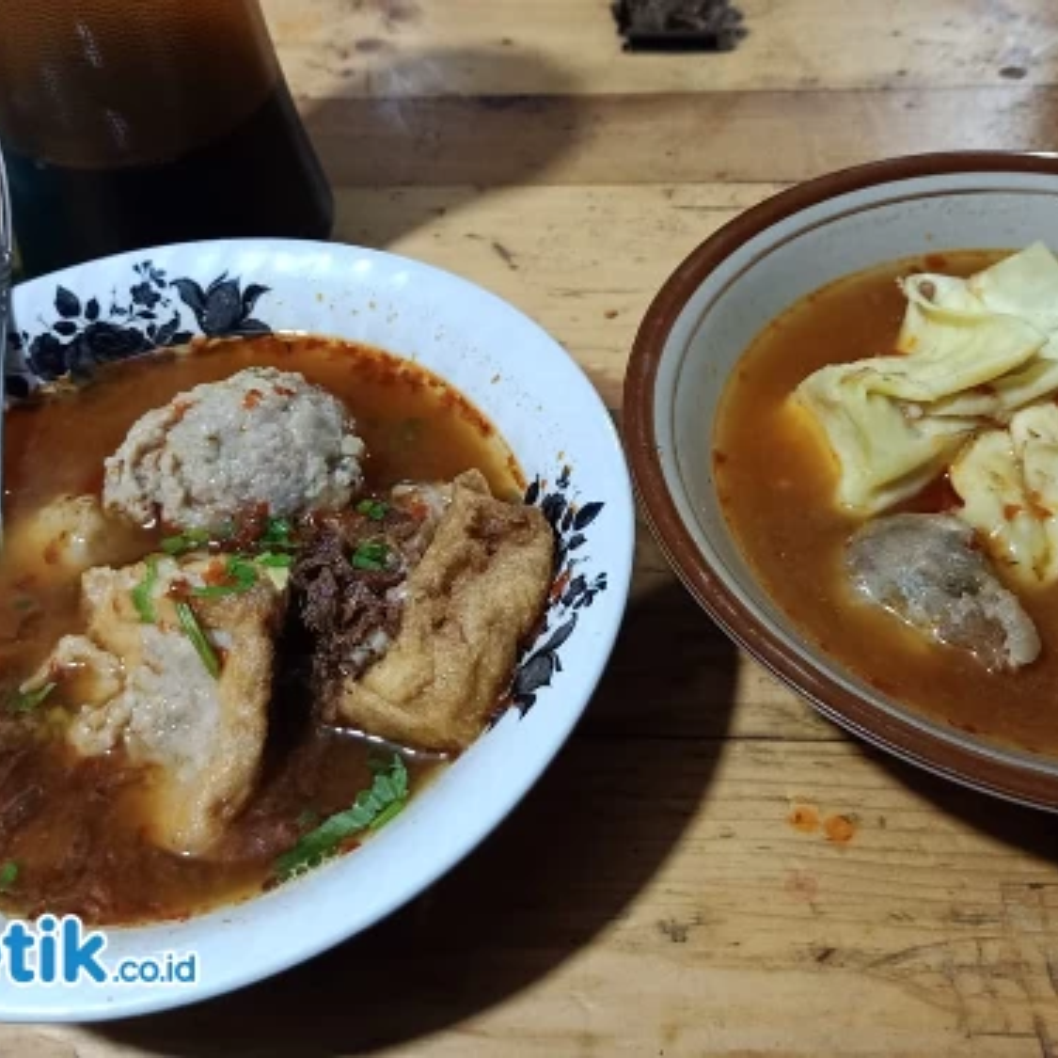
* **the meatball at (235,452) tip-to-tip length (centimetres):** 5.3
* **true width of the fried tofu at (176,695) (centimetres):** 4.0
* **closest between the fried tofu at (176,695) and the yellow wonton wrapper at (949,373):** fried tofu
